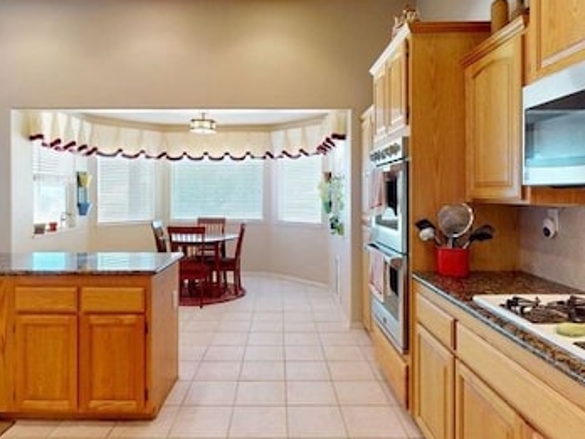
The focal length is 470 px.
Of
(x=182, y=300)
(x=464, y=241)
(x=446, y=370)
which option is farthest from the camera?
(x=182, y=300)

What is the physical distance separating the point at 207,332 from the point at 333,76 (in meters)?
2.74

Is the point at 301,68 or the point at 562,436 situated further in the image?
the point at 301,68

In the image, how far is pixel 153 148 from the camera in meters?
7.07

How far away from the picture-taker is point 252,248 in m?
7.58

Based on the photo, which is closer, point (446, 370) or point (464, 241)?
point (446, 370)

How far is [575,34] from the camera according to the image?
5.37 feet

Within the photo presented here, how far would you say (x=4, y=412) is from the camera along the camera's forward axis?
2760mm

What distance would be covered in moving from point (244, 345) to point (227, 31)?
2.93 m

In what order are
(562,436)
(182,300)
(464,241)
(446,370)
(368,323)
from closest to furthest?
1. (562,436)
2. (446,370)
3. (464,241)
4. (368,323)
5. (182,300)

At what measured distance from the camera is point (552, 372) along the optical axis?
4.44 feet

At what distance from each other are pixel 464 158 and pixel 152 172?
5860 millimetres

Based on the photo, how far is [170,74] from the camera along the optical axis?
4.41m

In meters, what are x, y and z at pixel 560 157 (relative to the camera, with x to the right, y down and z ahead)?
(0.95, -0.22, 1.70)

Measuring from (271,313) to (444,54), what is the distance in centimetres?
350

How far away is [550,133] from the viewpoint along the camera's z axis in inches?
69.1

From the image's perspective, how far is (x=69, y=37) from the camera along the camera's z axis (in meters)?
4.36

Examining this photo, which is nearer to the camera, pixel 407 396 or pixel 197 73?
pixel 407 396

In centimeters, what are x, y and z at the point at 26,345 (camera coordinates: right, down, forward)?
(-155, 73, 271)

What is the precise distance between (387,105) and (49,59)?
11.0 ft

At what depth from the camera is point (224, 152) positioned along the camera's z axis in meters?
7.29

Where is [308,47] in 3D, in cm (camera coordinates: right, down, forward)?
(15, -167, 448)

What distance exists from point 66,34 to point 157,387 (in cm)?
346
